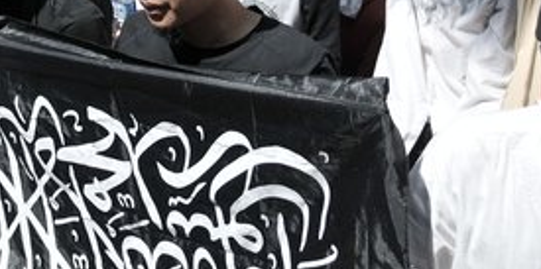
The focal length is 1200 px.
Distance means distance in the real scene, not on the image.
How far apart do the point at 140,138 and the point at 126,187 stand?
0.51ft

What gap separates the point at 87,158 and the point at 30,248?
16.9 inches

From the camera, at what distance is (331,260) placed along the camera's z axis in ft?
9.15

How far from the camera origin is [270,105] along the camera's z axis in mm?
2801

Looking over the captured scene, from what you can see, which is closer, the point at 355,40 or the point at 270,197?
the point at 270,197

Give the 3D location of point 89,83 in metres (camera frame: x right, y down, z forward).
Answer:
(-0.48, -0.14, 3.16)

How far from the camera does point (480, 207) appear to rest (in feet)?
7.70

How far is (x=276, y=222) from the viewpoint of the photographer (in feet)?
9.45

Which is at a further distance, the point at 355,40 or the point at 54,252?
the point at 355,40

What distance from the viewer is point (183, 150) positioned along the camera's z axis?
118 inches

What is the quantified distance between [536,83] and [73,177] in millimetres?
1423

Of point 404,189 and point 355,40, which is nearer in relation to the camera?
point 404,189

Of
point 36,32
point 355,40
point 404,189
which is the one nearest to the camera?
point 404,189

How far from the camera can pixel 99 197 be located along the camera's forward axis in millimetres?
3252

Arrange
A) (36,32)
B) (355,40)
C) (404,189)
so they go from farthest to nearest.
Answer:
(355,40) → (36,32) → (404,189)

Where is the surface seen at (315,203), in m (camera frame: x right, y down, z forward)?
(0.10, 0.16, 2.79)

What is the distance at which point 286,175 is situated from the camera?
2.83 m

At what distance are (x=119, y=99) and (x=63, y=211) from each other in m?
0.44

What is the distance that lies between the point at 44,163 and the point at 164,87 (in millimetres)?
551

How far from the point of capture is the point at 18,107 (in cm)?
336

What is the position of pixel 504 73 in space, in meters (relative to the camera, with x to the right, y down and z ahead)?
(0.75, -0.20, 3.96)

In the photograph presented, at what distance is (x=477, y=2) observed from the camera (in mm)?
3980

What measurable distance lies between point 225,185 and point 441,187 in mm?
698
